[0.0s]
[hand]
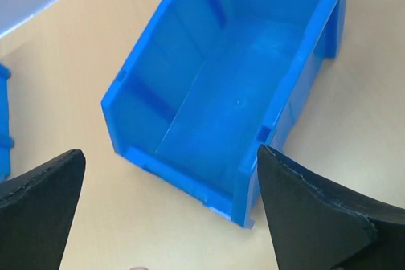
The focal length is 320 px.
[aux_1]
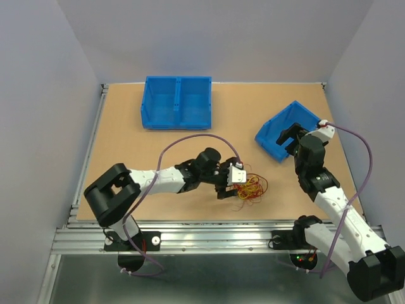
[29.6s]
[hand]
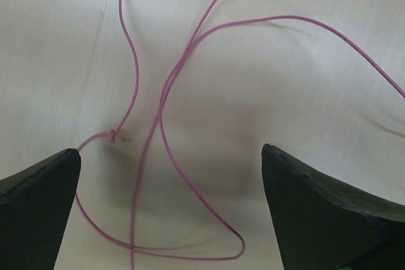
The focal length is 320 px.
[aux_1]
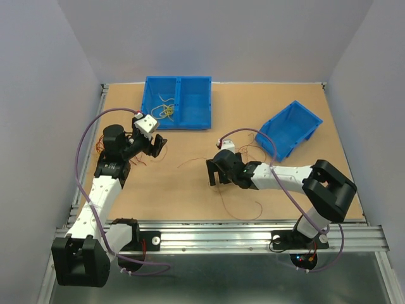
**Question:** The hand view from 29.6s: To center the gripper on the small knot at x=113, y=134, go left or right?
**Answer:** From what I can see, left.

